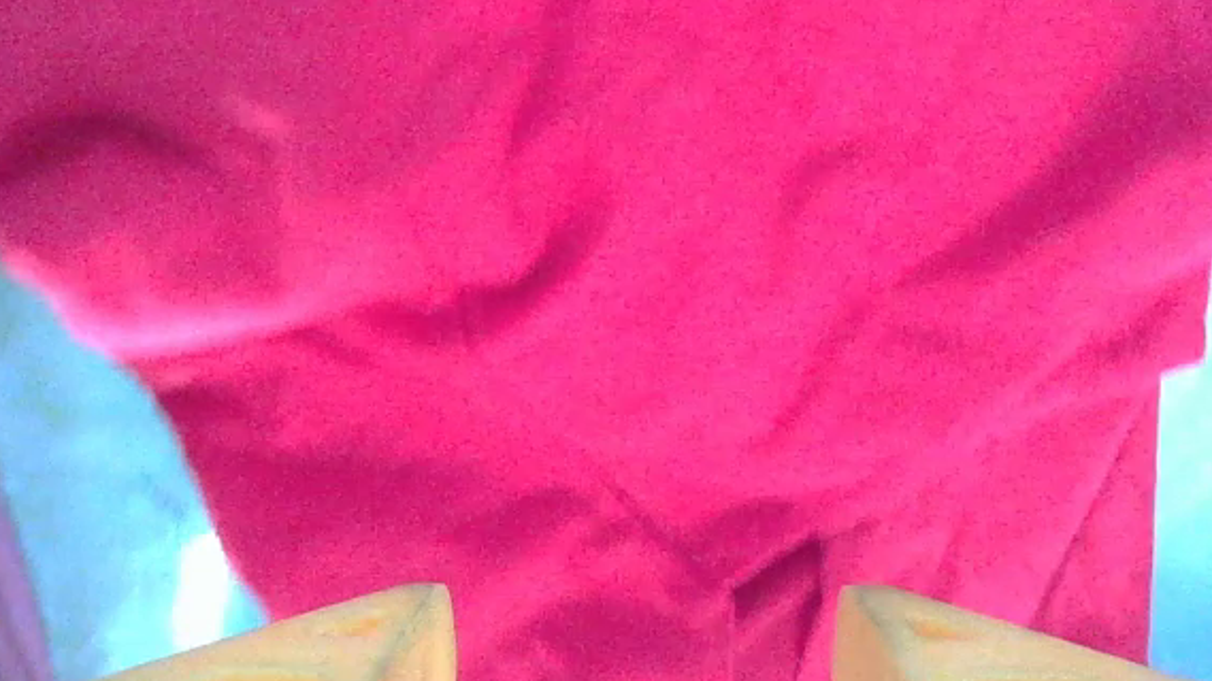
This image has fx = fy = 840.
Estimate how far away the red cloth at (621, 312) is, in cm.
19.6
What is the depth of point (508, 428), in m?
0.191
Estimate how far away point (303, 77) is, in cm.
15.8
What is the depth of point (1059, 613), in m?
0.254
